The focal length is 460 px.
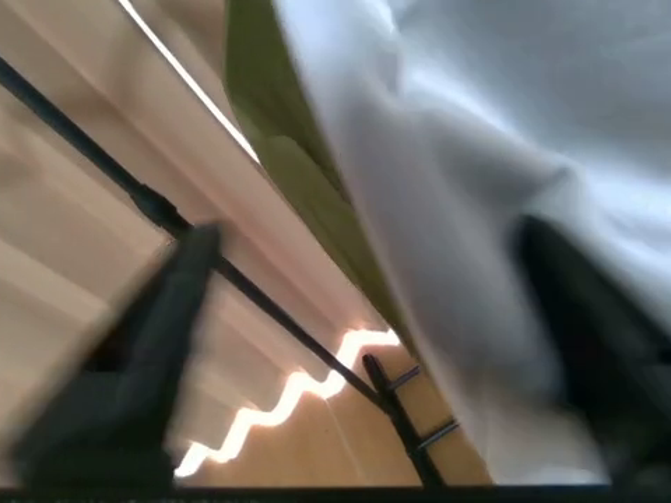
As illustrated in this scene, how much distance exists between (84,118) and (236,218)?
31.7 centimetres

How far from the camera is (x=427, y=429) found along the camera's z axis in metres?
1.141

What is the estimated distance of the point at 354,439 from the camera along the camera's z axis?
1.212 metres

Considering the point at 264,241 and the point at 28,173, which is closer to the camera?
the point at 28,173

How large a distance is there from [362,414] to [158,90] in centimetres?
95.1

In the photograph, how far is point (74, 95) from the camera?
62.9 centimetres

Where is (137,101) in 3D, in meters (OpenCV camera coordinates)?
(-0.298, -0.226, 0.676)

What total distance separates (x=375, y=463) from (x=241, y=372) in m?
0.415

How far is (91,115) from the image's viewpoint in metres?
0.652

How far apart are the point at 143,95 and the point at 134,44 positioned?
7.3 centimetres

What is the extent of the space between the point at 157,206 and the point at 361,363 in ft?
2.967

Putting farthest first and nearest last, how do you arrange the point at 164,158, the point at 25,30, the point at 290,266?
the point at 290,266
the point at 164,158
the point at 25,30

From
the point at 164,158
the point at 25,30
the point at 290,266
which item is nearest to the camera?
the point at 25,30

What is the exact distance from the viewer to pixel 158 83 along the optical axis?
67.5 cm

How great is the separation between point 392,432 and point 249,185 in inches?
29.60

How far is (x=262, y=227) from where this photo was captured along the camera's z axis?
917 mm

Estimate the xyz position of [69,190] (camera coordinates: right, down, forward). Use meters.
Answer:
(-0.406, -0.093, 0.685)

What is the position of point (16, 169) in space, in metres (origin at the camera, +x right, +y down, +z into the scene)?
(-0.452, -0.116, 0.633)

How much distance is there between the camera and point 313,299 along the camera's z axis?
111.7 centimetres

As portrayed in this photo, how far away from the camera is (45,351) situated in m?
0.826

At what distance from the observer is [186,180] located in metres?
0.787

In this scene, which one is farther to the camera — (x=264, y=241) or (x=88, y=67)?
(x=264, y=241)
